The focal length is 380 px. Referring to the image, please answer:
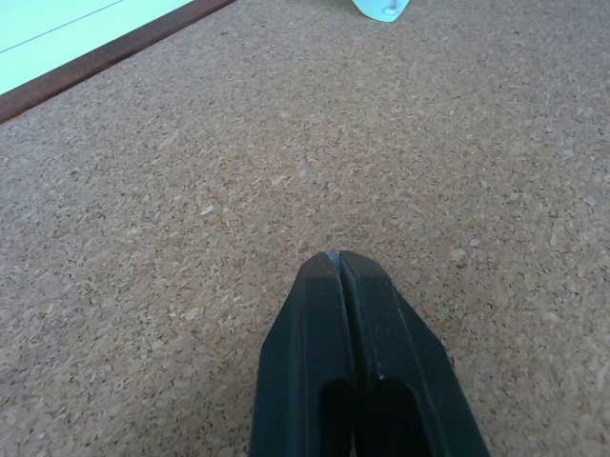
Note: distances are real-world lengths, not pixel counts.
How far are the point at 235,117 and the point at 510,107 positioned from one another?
107 mm

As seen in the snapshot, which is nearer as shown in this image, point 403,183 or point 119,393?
point 119,393

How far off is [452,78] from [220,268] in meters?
0.12

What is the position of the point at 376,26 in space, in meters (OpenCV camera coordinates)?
(0.035, -0.104, 0.189)

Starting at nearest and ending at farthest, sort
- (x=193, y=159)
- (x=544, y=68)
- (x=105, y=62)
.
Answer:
1. (x=193, y=159)
2. (x=544, y=68)
3. (x=105, y=62)

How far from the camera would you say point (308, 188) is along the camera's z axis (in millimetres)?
127

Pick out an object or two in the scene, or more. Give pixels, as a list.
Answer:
- note (381, 9)

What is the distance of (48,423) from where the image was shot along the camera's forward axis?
89mm

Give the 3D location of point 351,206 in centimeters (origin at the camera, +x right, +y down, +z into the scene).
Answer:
(1.5, -0.8, 12.1)

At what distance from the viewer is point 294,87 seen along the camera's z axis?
0.16 meters

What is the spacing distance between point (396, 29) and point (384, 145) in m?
0.09

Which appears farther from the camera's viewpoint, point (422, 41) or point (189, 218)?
point (422, 41)

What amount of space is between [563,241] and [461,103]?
0.07m

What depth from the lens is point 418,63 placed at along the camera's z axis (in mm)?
167

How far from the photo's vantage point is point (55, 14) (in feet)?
0.82

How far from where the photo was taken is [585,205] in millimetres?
117

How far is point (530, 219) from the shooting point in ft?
0.38

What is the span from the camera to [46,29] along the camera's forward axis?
0.778ft
